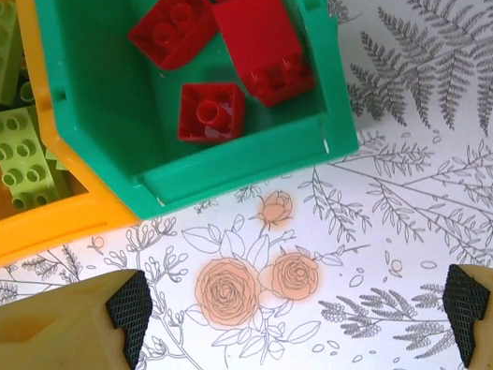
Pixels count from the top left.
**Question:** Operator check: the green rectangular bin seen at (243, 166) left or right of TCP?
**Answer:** left

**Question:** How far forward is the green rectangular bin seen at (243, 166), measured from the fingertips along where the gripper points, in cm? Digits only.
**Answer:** 9.1

